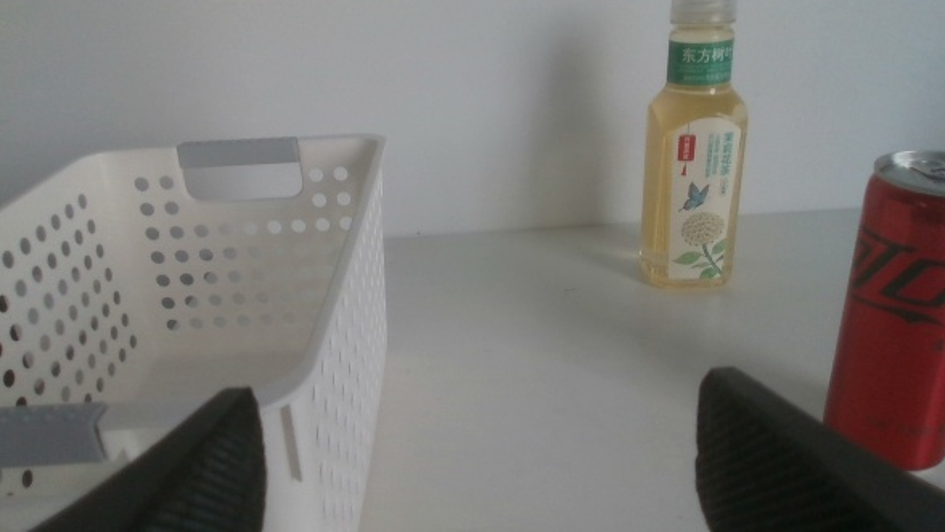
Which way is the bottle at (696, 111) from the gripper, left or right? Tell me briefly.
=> Confirmed: right.
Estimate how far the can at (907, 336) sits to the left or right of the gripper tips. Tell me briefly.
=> For the can at (907, 336): 19.1cm right.
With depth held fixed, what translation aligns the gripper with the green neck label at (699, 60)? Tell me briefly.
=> Move 14.6cm right and 0.7cm up to align with the green neck label at (699, 60).
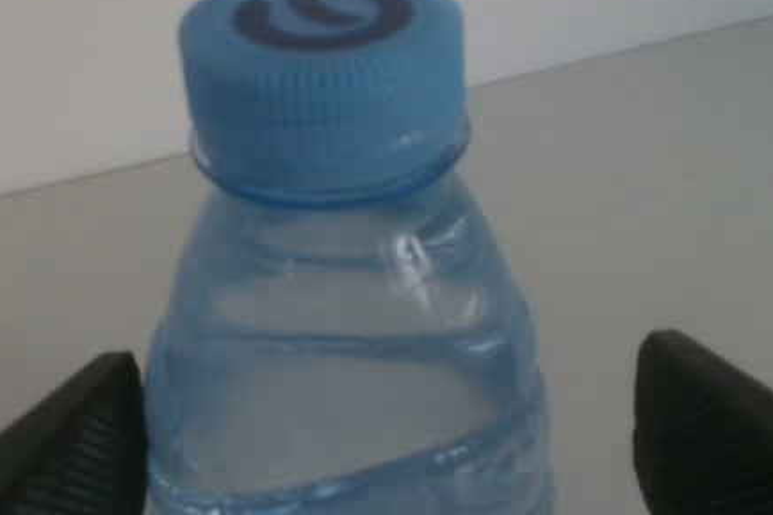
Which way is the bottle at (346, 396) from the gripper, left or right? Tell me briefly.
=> Confirmed: left.
